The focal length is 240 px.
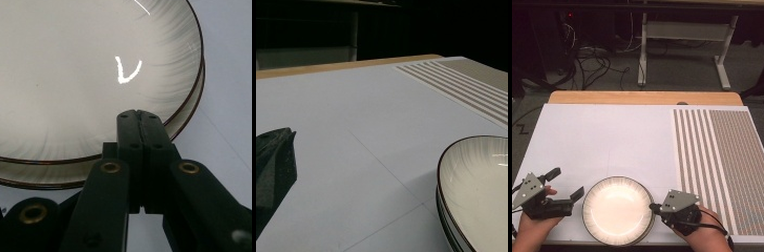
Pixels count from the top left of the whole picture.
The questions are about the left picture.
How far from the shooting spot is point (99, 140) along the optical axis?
14.7 centimetres

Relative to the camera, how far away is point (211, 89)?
0.19m

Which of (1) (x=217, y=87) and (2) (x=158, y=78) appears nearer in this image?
(2) (x=158, y=78)

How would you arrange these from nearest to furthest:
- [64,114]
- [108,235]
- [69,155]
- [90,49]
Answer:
1. [108,235]
2. [69,155]
3. [64,114]
4. [90,49]

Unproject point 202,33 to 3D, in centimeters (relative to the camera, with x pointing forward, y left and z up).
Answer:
(22.6, -7.2, 8.8)

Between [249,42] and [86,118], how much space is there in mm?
177

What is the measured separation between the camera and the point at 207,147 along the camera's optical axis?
16.6 cm

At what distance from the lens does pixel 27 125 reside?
0.473ft

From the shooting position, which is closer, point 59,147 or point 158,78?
point 59,147

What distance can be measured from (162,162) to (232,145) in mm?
112

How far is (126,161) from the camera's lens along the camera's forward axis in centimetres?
7.9

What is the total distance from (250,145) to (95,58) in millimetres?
130

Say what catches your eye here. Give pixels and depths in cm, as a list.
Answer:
- top plate (38, 76): 16.6 cm

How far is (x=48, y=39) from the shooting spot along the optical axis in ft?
0.59

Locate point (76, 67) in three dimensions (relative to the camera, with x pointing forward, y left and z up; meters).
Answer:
(0.172, 0.037, 0.043)

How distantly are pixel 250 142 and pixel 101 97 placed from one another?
0.366 ft

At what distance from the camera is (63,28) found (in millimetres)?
186

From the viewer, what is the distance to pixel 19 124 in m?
0.14
